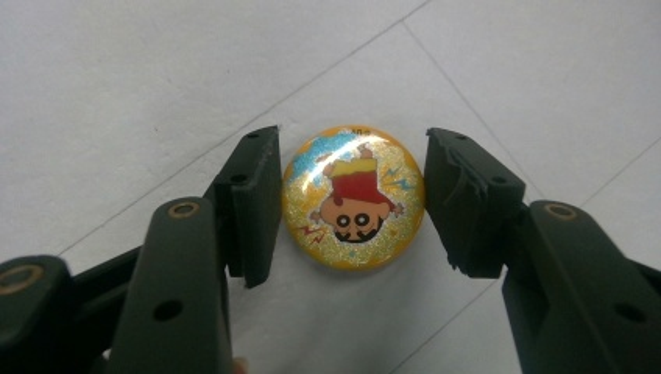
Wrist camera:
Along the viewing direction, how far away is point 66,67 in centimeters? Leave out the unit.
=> 11.3
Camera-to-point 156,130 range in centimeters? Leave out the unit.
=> 11.2
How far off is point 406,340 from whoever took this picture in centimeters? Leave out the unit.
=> 10.8
